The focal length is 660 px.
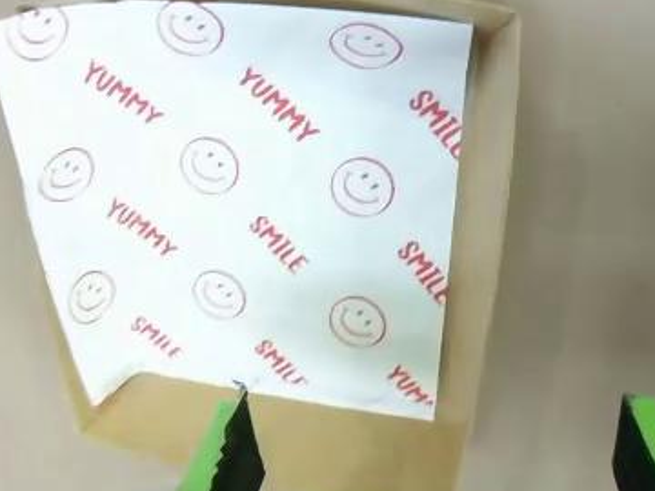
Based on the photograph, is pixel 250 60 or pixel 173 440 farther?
pixel 173 440

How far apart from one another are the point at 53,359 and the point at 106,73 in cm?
13.3

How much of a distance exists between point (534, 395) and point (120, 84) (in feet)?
0.504

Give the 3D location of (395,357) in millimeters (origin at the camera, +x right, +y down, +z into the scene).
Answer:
(21, 35, 205)

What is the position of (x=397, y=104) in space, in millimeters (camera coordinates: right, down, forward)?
(18, -37, 170)

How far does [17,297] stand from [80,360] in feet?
0.177

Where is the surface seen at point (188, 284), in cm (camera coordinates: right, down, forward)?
(-4.5, 1.3, 21.2)

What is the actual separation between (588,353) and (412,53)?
0.342 feet

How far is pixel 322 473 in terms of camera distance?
0.203 meters

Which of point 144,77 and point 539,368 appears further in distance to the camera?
point 539,368

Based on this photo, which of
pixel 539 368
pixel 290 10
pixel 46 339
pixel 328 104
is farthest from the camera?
pixel 46 339

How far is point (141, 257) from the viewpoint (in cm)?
20.4

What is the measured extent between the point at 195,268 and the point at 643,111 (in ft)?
0.463

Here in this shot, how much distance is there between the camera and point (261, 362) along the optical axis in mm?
219

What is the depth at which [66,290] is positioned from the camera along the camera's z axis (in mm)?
196

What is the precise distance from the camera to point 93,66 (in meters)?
0.164

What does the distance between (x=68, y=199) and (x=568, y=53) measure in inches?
5.64

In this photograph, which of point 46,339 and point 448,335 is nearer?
point 448,335

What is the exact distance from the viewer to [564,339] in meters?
0.188

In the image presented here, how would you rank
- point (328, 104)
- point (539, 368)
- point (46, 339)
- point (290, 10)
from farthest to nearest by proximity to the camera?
point (46, 339) > point (539, 368) > point (328, 104) > point (290, 10)

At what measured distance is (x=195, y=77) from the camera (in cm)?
16.9

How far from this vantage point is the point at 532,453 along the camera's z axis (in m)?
0.208

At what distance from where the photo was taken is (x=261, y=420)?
219mm
